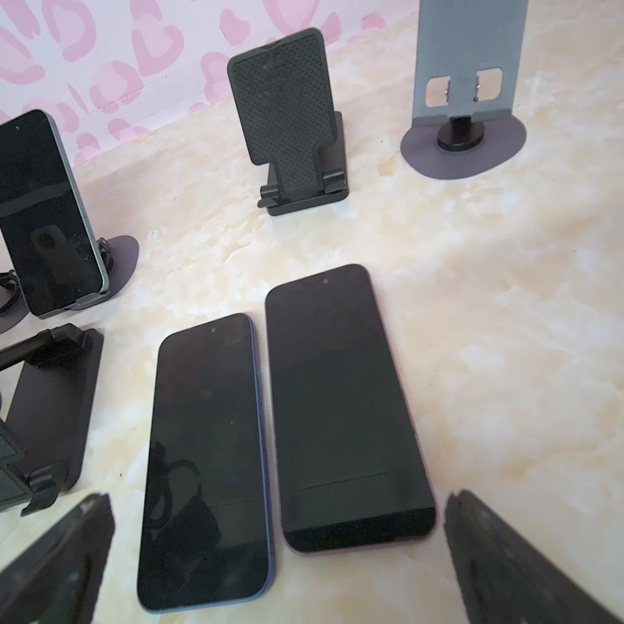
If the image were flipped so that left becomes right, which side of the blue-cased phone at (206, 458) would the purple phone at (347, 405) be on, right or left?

left

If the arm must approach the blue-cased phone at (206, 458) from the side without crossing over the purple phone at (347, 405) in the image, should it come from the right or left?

left

